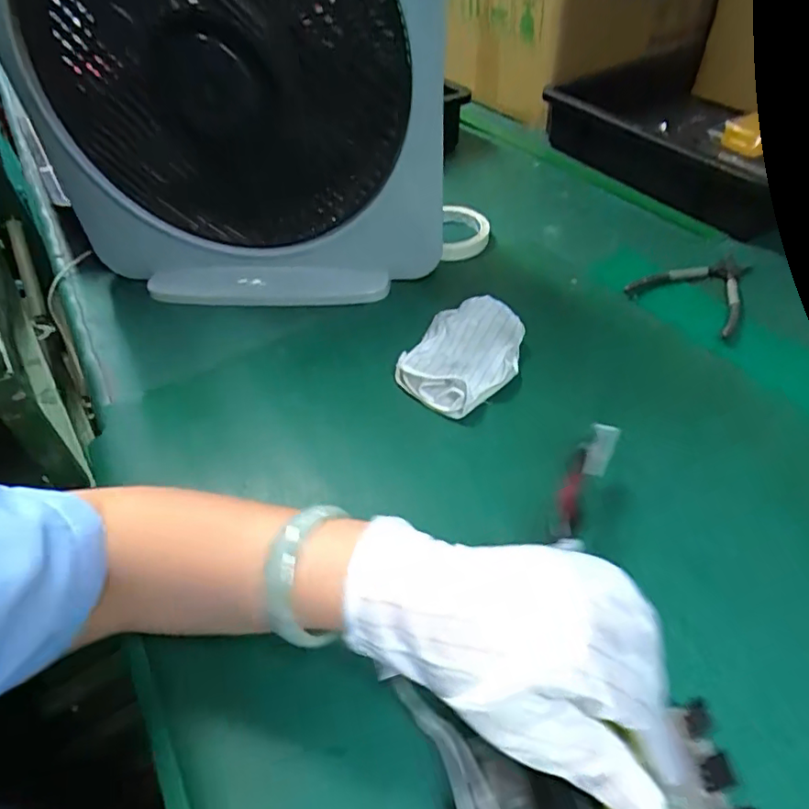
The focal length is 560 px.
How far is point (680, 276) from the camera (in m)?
0.579
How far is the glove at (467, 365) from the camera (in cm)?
50.0
